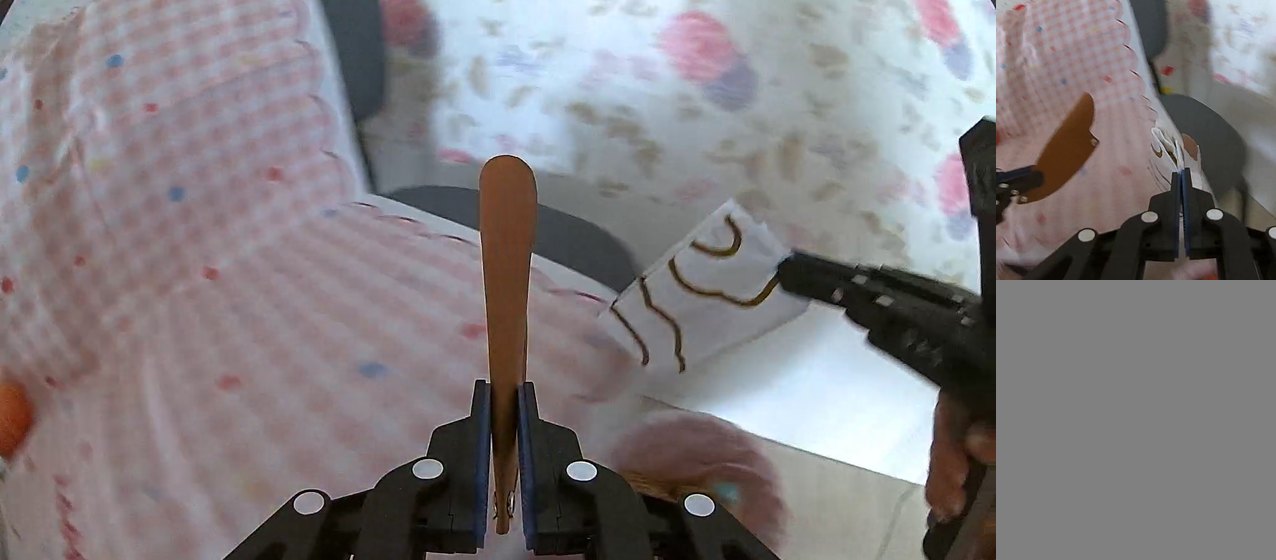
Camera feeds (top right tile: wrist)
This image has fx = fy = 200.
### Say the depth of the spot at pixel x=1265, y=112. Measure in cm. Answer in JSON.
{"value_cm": 47.0}

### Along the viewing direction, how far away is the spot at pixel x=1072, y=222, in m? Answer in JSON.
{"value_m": 0.241}

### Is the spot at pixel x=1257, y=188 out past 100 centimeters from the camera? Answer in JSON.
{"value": false}

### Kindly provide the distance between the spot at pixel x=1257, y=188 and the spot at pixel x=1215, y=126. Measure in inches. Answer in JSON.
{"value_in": 18.9}

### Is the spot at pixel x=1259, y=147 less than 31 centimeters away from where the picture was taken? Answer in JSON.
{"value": false}

